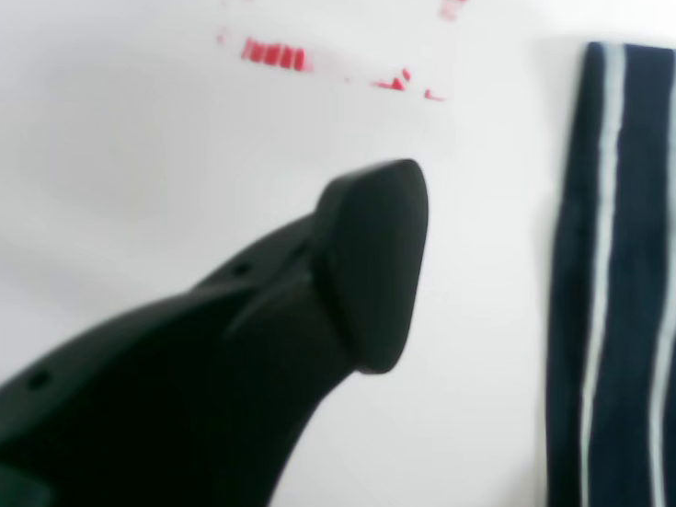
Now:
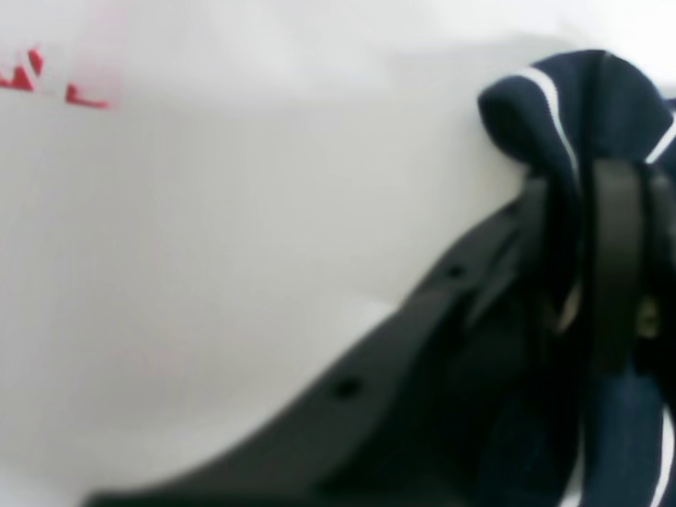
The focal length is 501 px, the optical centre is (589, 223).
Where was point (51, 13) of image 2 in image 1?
[414, 49]
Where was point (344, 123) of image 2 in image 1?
[563, 105]
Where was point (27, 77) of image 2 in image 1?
[400, 83]
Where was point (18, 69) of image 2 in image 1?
[395, 78]
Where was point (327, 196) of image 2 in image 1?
[553, 148]
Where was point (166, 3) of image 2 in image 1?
[471, 41]
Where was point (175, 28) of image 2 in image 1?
[475, 55]
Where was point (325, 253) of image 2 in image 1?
[551, 182]
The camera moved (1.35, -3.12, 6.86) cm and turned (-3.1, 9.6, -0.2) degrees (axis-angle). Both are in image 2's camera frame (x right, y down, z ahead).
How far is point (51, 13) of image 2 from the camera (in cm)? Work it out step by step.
Match in image 1: (414, 49)
Lens distortion: too large to triangulate
Depth ~ 9.6 cm
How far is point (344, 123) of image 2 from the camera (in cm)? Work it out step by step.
Match in image 1: (563, 105)
Lens distortion: small
Without the rotation = (563, 105) rotated by (3.1, -9.6, 0.2) degrees = (477, 73)
Disparity in x = 477 - 344 = 133 px
Pixels from centre = 477 - 589 = -112 px
Depth = (focal length * move right - pixels from centre * move ahead) / disparity = (501 * 1.35 - (-112) * 6.86) / 133 = (676.35 - (-768.32)) / 133 = 1444.67 / 133 = 10.9 cm
